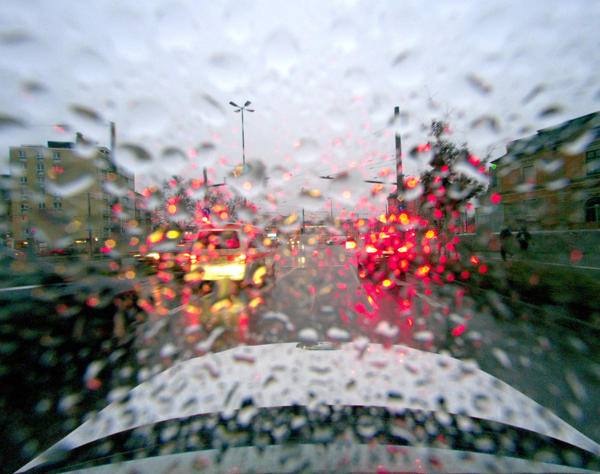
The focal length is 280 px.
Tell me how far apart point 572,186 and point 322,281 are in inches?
1360

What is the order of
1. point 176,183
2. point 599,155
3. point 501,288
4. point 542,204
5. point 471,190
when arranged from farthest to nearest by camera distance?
point 542,204 → point 599,155 → point 176,183 → point 471,190 → point 501,288

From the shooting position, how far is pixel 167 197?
18.7 meters

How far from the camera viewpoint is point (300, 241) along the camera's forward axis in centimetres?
6784

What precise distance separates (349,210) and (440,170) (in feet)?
33.3

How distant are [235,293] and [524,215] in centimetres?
3176

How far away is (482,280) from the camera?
773cm

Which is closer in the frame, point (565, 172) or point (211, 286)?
point (211, 286)

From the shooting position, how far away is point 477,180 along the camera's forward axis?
11141 millimetres

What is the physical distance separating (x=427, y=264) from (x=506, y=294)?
6.81 meters

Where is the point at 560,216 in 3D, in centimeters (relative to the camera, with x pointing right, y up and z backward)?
(2946, 230, -2964)

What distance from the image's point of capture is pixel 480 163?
10182 mm

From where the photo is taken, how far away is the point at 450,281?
8.94m

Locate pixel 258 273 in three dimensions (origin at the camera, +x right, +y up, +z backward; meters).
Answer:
(-1.54, -1.36, -10.47)

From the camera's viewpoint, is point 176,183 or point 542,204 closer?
point 176,183

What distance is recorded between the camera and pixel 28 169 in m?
61.5

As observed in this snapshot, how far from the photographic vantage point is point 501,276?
6.74 m

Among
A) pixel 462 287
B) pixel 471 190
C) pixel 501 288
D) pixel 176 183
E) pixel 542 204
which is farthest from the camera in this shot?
pixel 542 204

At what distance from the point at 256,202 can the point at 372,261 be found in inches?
431

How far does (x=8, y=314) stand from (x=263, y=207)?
697 inches

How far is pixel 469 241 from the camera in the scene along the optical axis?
73.0 feet

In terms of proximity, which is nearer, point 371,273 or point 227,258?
point 227,258

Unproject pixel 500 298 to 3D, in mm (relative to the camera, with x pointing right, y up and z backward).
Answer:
(4699, -1421, -6214)
